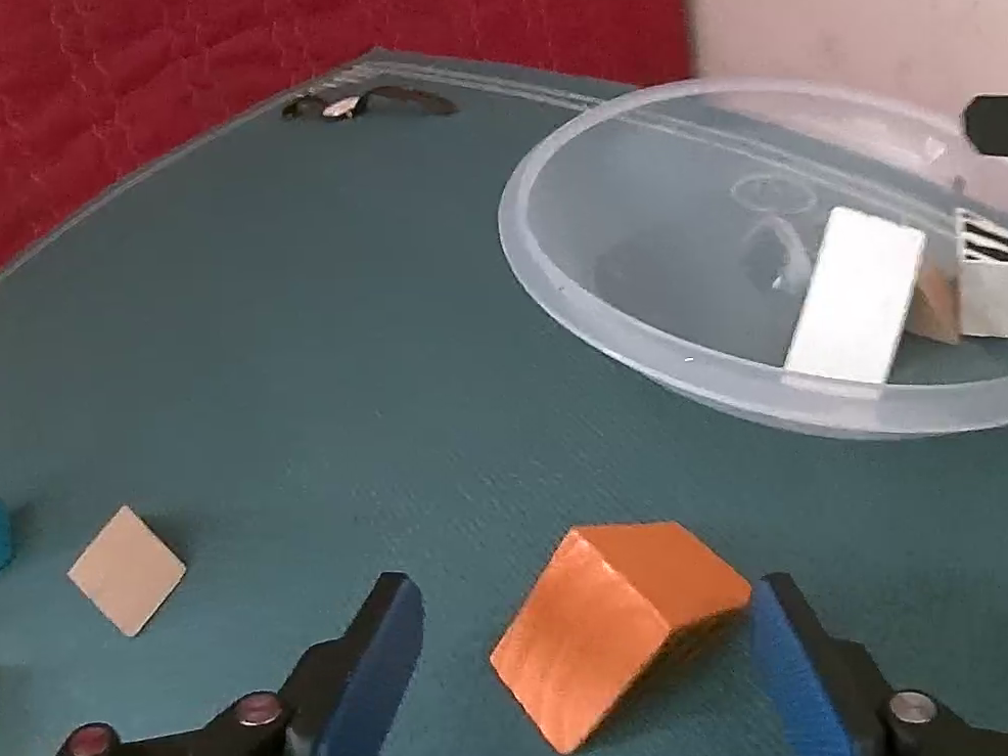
Passing an item from the spot of the white block at x=859, y=293 to the spot of the orange block at x=619, y=635, which image direction does it move: right or left? Answer in JSON. -> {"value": "left"}
If the orange block at x=619, y=635 were turned to face toward the white block at x=859, y=293, which way would it face in the image, right or left? Answer in JSON. -> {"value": "right"}
